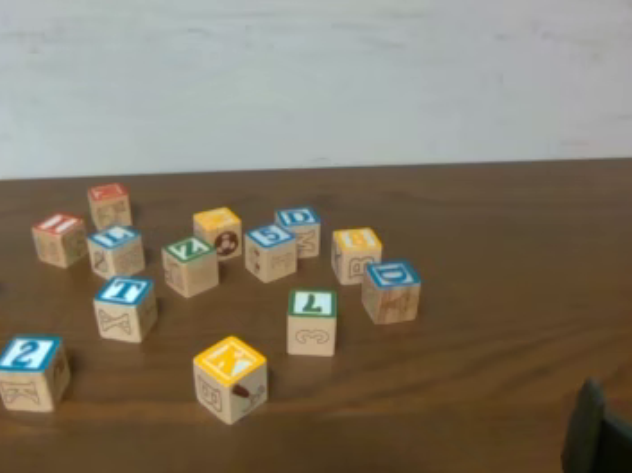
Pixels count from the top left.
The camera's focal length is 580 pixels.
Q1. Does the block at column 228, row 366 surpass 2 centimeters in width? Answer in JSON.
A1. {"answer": true}

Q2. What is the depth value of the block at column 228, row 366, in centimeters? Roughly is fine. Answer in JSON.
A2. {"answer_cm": 31}

